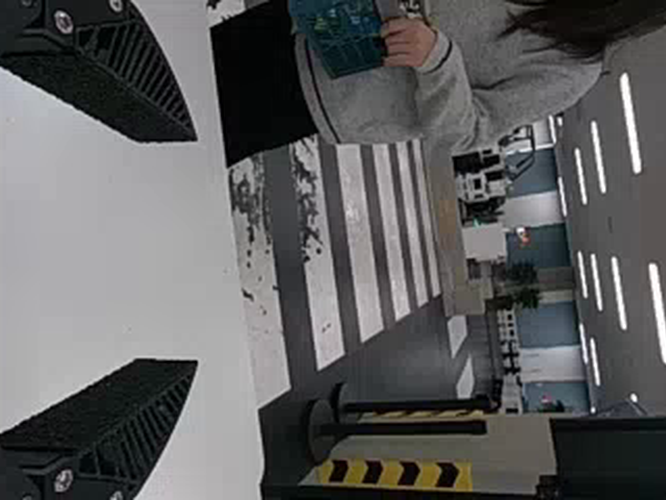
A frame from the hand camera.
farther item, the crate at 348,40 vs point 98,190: crate at 348,40
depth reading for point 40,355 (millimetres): 407
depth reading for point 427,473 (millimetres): 2166
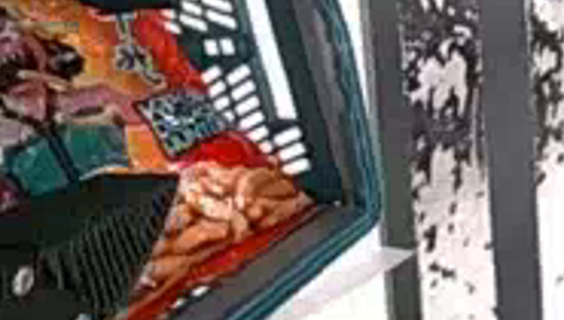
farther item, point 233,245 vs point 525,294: point 525,294
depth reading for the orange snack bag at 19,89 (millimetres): 303
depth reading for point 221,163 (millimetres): 337
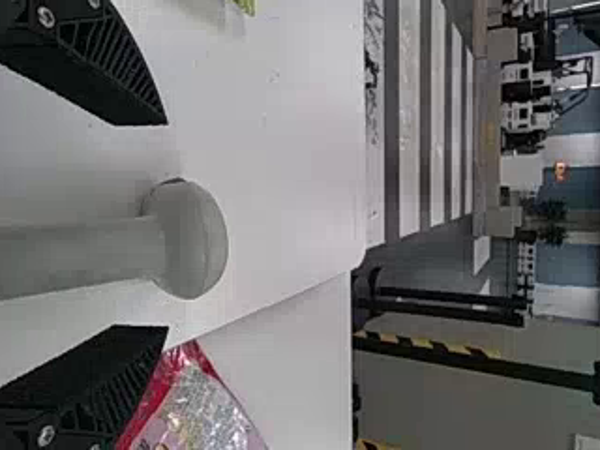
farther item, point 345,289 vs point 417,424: point 417,424
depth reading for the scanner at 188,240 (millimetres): 216
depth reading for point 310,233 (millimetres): 451
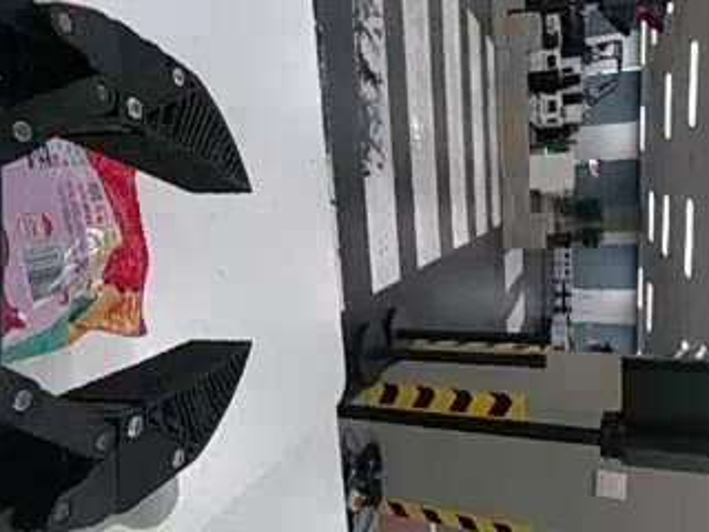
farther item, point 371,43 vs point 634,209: point 634,209
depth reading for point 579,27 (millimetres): 8538
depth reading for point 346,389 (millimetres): 2312
